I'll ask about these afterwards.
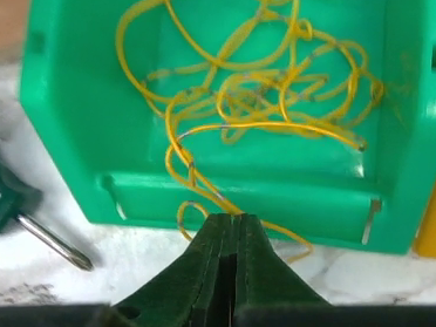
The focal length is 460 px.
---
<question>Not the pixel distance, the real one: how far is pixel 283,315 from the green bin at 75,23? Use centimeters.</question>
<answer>13.2</answer>
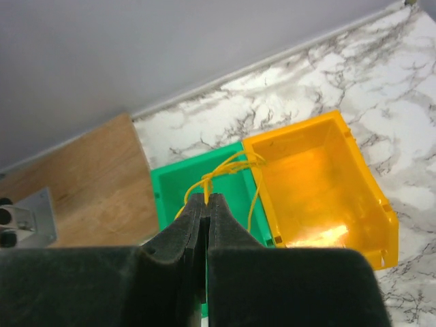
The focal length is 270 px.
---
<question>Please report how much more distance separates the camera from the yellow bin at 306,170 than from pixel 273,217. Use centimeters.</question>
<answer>8.7</answer>
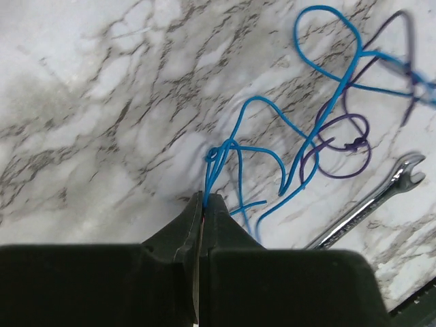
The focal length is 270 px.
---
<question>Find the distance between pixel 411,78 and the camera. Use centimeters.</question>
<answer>16.7</answer>
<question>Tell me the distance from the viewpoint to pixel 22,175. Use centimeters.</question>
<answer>12.4</answer>
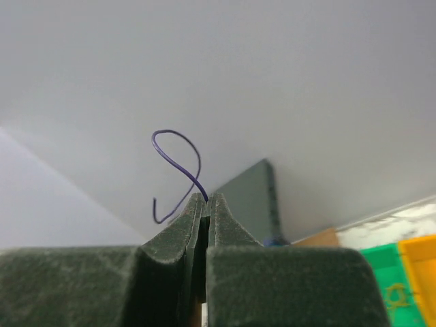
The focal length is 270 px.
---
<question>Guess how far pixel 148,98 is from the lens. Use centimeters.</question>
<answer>72.2</answer>
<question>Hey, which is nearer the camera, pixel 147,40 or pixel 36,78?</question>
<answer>pixel 147,40</answer>
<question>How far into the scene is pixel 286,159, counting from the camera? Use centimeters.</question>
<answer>74.7</answer>
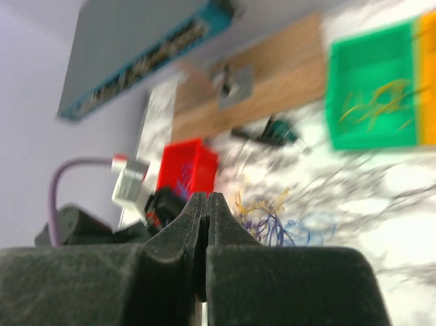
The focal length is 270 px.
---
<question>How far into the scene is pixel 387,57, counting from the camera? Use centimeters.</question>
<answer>43.8</answer>
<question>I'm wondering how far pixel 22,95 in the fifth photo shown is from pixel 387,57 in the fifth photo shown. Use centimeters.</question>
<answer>82.6</answer>
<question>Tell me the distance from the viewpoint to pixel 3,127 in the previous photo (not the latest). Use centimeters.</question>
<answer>88.6</answer>
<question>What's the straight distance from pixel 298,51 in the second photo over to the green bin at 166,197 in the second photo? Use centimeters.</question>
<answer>32.5</answer>
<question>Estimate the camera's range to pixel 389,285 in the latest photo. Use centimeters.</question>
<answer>36.4</answer>
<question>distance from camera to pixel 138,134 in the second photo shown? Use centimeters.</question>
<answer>46.0</answer>
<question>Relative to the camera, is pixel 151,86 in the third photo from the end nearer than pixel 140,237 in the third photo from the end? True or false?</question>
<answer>true</answer>
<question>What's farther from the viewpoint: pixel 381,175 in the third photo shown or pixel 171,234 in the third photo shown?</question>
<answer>pixel 381,175 in the third photo shown</answer>
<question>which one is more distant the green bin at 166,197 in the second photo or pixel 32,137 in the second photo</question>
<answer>pixel 32,137 in the second photo</answer>
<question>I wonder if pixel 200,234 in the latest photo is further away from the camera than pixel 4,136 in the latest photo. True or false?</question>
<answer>false</answer>
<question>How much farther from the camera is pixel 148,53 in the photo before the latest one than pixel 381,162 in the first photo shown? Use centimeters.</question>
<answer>48.6</answer>
